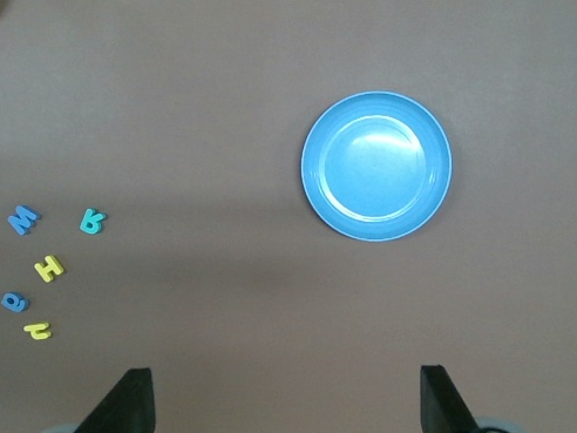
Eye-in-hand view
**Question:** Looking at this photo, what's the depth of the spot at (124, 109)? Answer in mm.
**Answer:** 640 millimetres.

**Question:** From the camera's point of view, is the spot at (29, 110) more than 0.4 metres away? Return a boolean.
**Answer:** True

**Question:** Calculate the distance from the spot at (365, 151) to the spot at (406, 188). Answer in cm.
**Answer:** 7.5 centimetres.

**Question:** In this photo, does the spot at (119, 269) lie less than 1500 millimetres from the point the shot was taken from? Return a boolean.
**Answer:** True

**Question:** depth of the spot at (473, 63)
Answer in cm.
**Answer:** 57.7 centimetres.

